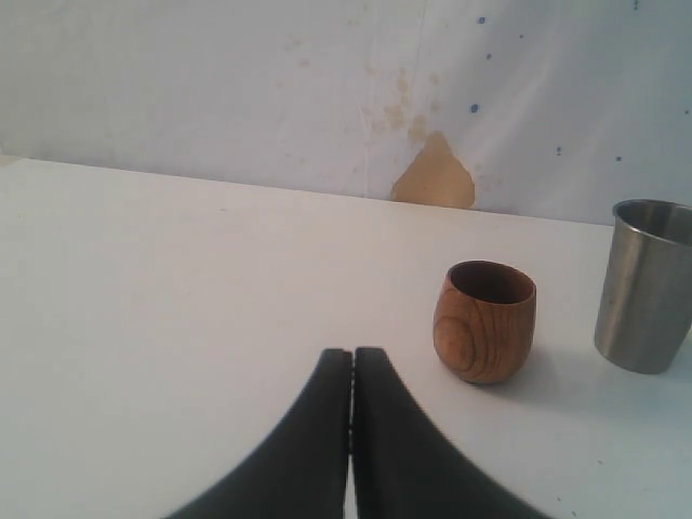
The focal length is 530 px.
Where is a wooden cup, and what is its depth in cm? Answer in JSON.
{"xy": [487, 320], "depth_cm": 30.6}
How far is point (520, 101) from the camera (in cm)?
55.0
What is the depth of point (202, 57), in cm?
59.4
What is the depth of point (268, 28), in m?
0.565
